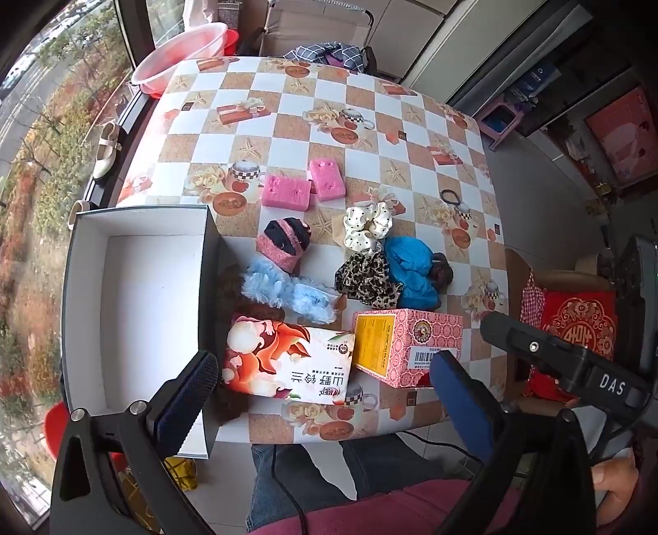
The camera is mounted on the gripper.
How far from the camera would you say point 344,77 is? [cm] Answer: Estimated at 42.7 cm.
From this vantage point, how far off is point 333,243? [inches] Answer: The camera is 14.9 in from point 333,243.
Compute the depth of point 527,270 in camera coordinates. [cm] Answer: Roughly 64.4 cm from the viewpoint.
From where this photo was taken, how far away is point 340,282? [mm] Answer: Its depth is about 360 mm.
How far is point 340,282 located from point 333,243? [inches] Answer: The distance is about 2.4 in.
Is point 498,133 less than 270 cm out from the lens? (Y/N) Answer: Y
